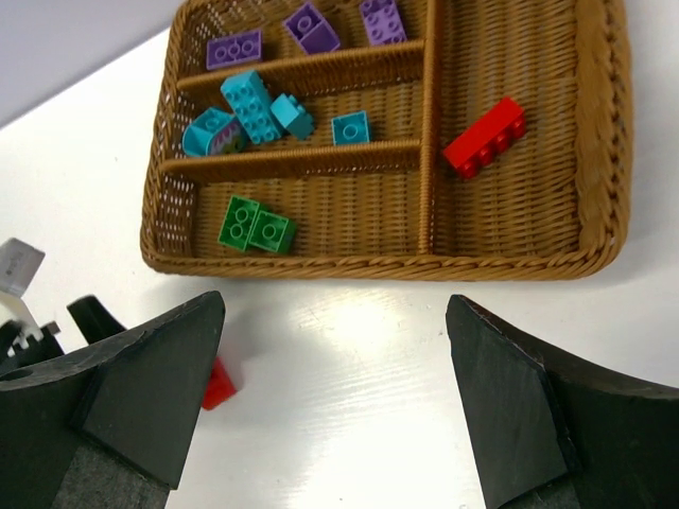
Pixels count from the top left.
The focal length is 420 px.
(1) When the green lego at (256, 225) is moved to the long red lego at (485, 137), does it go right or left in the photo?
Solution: Right
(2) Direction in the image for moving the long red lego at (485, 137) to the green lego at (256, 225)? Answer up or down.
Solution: Down
